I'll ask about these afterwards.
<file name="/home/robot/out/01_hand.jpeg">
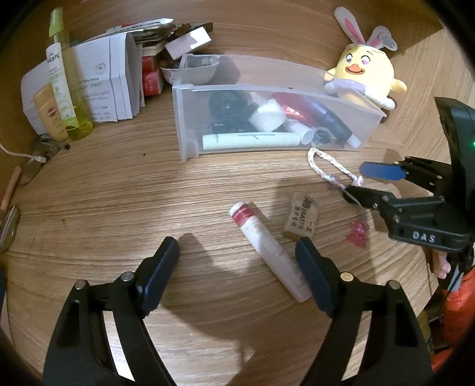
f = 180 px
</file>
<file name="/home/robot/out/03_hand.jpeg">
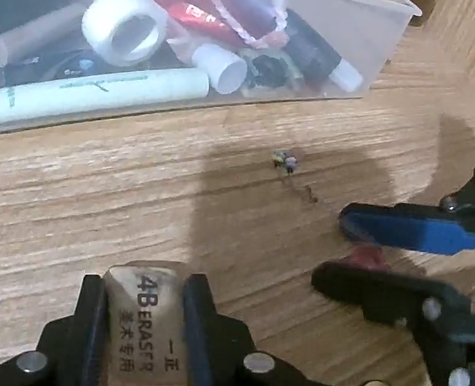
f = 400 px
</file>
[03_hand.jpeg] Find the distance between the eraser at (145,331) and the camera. ~4.5 inches
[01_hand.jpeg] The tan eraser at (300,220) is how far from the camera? ~5.2 inches
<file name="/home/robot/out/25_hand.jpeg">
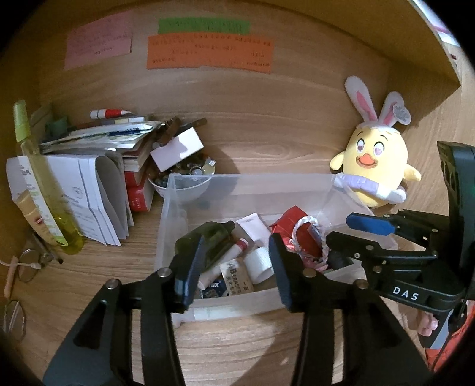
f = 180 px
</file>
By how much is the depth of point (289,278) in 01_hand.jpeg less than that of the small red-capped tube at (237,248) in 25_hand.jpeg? 4.1 inches
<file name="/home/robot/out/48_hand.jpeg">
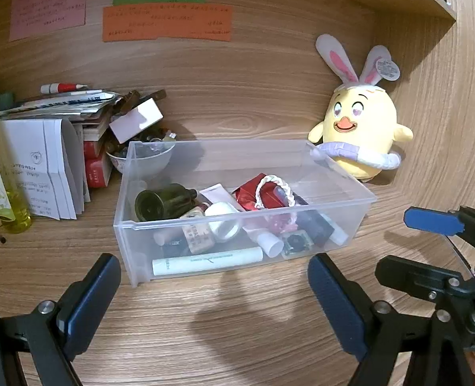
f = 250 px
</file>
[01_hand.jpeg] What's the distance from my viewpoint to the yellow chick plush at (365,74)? ~9.7 inches
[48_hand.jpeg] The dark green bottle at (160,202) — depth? ~9.1 inches
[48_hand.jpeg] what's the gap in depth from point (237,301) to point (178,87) ~6.4 inches
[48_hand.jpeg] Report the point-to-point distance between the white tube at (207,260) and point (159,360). ~4.0 inches
